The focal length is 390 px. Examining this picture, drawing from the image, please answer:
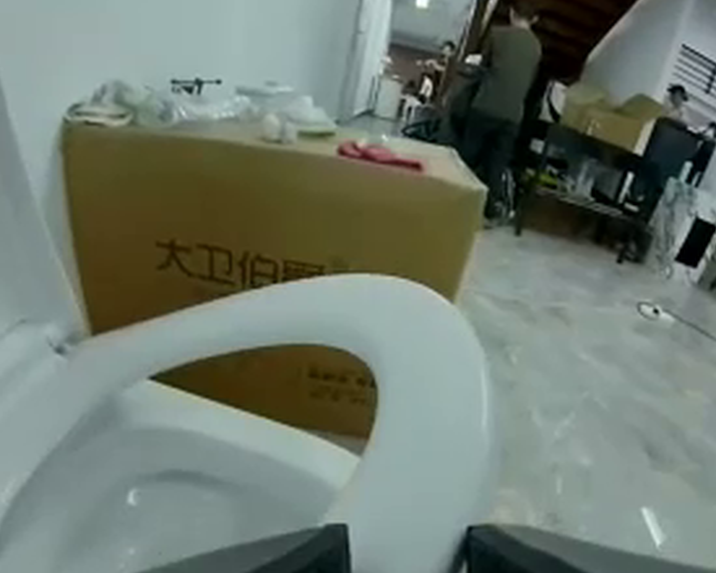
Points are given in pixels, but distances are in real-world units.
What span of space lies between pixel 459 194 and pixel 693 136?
12.520ft

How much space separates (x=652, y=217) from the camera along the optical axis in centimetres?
295.9

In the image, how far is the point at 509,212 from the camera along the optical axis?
9.455 feet

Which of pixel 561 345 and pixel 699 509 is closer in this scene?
pixel 699 509

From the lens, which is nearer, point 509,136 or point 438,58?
point 509,136

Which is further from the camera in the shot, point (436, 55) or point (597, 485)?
point (436, 55)

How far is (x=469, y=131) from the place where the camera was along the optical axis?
2.609 metres

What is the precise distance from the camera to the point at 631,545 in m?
0.709

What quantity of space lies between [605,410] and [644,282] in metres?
1.910

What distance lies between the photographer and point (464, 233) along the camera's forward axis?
67.8 cm

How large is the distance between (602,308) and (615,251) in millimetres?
1481

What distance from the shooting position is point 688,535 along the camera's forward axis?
0.724 m

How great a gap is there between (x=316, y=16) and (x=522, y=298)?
200.1 cm

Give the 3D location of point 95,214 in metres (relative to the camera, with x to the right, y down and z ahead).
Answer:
(-0.532, -0.155, 0.738)

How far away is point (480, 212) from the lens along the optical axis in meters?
0.662

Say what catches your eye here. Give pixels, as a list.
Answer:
- white ceramic bowl [139, 475]
- white oval plastic toilet seat [425, 381]

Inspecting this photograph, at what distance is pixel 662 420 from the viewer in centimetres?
114.8

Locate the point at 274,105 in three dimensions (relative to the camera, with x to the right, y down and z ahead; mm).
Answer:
(-276, -592, 1252)
